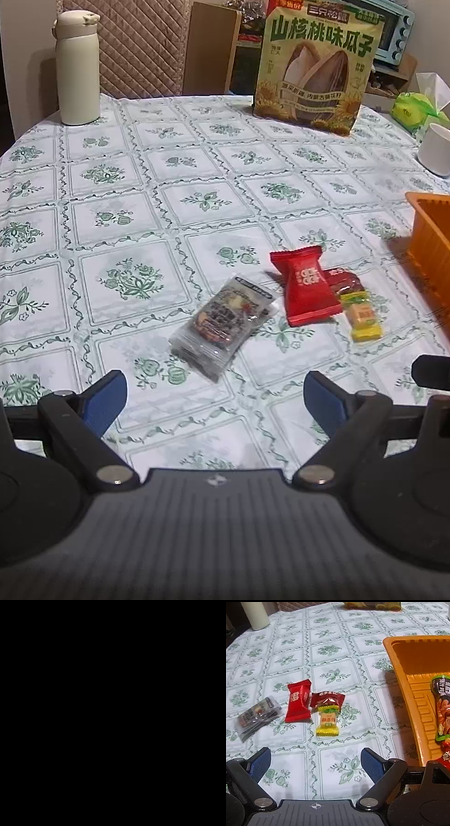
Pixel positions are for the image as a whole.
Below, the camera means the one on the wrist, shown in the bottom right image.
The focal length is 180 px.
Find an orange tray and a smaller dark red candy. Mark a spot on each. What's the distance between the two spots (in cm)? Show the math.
Orange tray: at (408, 654), depth ≈ 25.9 cm
Smaller dark red candy: at (327, 699), depth ≈ 27.3 cm
Offset across the image ≈ 15.3 cm
Depth offset = 27.3 - 25.9 = 1.4 cm
Total distance = √(offset across the image² + depth offset²) = √(15.3² + 1.4²) = 15.4 cm
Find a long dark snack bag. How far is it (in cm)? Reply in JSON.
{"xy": [445, 707], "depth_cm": 20.0}
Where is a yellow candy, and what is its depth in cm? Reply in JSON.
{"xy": [327, 723], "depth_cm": 25.3}
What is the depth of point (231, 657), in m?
0.493
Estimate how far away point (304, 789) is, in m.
0.211
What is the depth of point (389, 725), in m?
0.237
